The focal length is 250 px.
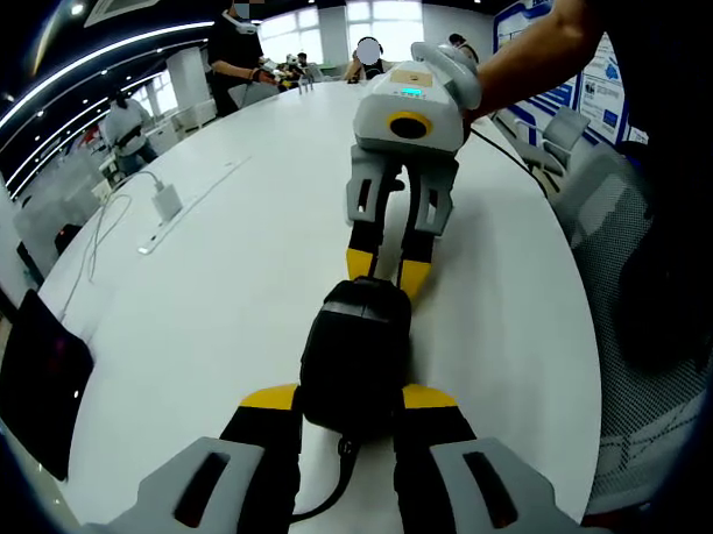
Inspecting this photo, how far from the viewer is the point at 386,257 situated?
0.246 m

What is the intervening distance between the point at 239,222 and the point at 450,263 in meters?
0.266

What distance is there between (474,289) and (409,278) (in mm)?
81

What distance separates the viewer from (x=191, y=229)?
303 millimetres

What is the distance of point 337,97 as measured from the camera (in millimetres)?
918

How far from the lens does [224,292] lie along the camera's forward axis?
0.226m

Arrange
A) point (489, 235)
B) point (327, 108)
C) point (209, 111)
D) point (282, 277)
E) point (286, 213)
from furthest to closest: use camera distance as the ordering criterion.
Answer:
point (209, 111) > point (327, 108) > point (286, 213) > point (489, 235) > point (282, 277)

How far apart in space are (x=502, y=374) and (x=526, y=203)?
283mm

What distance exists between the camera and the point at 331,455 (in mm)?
128

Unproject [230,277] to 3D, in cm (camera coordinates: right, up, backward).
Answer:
(-13.5, -1.1, -23.8)

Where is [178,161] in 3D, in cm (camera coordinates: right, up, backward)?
(-54.7, 33.2, -56.3)

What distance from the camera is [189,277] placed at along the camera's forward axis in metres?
0.241

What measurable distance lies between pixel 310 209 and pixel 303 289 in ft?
0.411

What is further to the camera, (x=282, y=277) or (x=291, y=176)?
(x=291, y=176)

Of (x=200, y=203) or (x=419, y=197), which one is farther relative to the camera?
(x=200, y=203)

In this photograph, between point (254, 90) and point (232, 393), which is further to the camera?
point (254, 90)

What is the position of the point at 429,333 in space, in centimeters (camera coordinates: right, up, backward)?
(6.0, -5.4, -19.2)

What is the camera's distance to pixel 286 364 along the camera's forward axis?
17.8 cm

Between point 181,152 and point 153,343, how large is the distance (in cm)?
76.3

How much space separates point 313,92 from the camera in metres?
1.091

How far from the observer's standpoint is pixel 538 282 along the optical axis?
0.710ft

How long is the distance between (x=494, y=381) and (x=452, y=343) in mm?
49

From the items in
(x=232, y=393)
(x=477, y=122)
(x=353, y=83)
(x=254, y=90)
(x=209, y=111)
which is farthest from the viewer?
(x=209, y=111)
